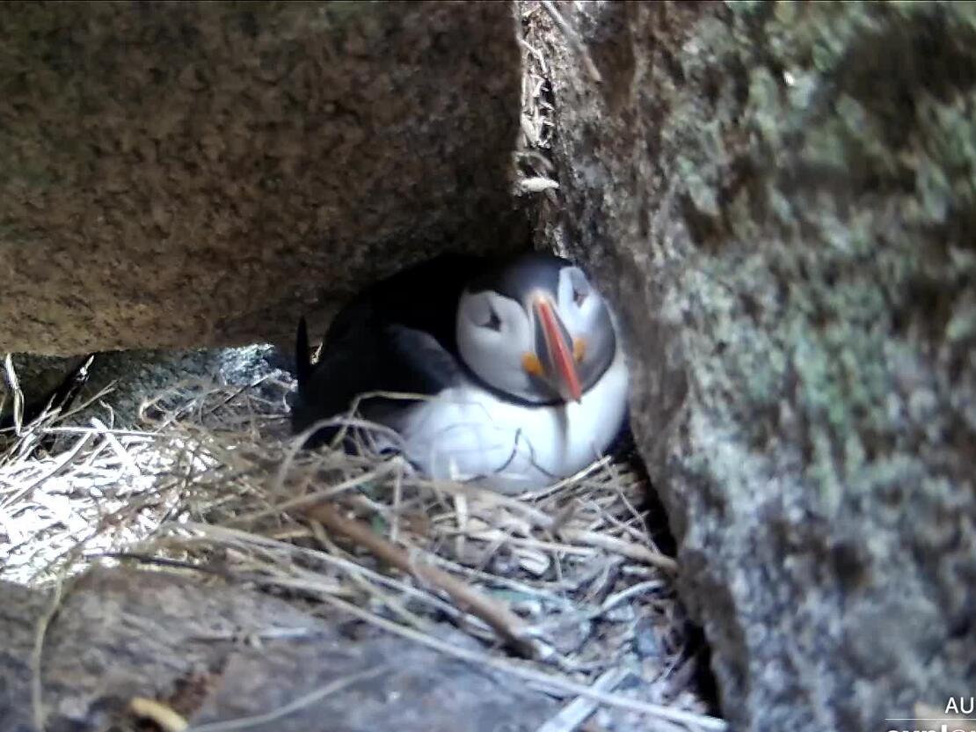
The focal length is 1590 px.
(1) How wide is the puffin, so I know how far to open the claw?
Solution: about 122 mm
(2) Which object has the greater depth, the puffin or the twig @ [534, 672]?
Solution: the puffin
